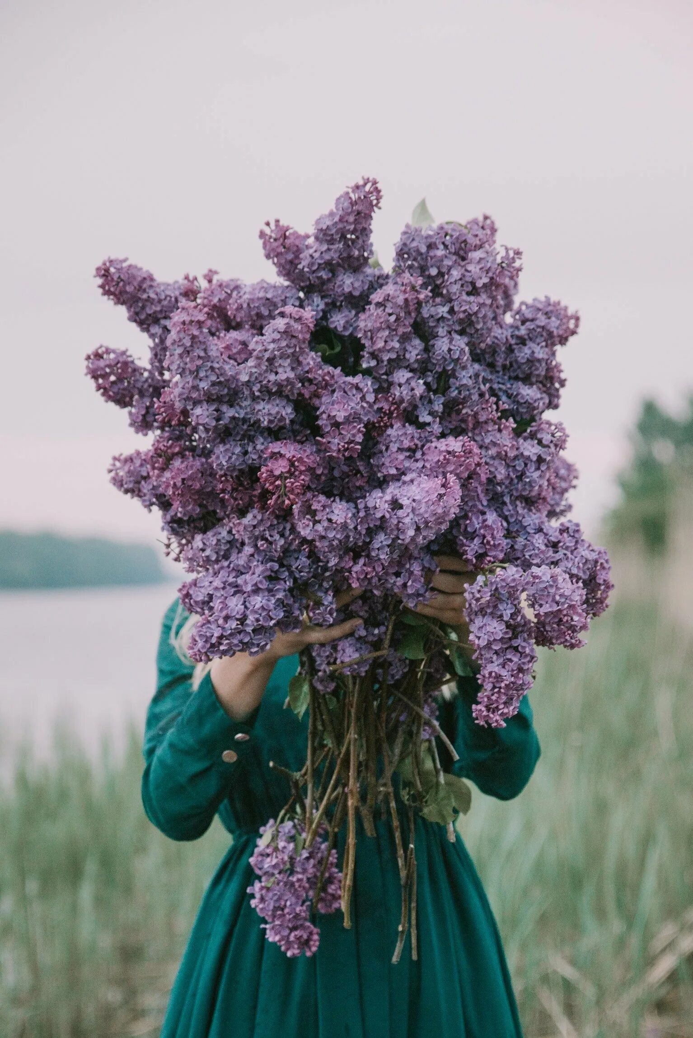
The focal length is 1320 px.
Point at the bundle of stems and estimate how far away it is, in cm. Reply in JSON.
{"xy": [372, 761], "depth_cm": 151.3}
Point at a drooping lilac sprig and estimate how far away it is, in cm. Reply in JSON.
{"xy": [293, 886], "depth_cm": 148.6}
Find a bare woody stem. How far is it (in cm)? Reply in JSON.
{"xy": [350, 816], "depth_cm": 148.3}
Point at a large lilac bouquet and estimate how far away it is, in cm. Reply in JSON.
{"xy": [362, 491], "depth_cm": 139.2}
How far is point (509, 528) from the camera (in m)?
1.427
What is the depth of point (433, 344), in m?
1.403
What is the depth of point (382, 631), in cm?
145.2
